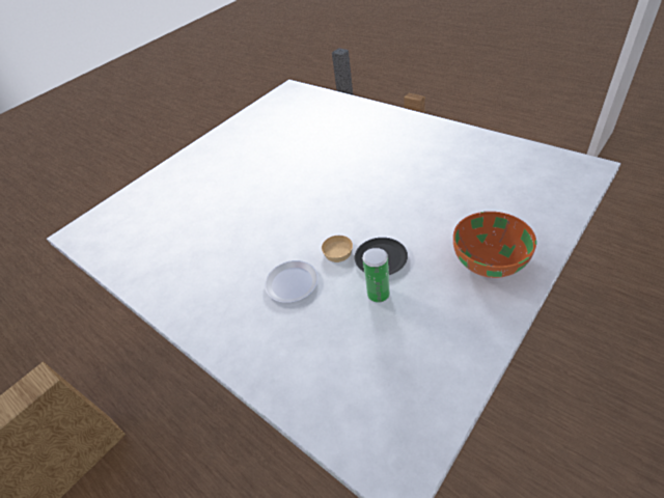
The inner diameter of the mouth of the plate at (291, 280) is 5.0 inches.
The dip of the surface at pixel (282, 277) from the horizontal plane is 1°.
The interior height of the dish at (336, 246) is 0.7 inches.
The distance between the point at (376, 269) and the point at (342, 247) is 9.1 inches.
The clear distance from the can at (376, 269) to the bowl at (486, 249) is 6.5 inches.
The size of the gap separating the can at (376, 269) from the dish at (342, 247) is 4.2 inches.
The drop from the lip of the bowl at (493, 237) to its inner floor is 3.1 inches.
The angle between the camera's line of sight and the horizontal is 46°.
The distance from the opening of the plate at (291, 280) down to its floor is 0.4 inches.
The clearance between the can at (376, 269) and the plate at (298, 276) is 4.9 inches.
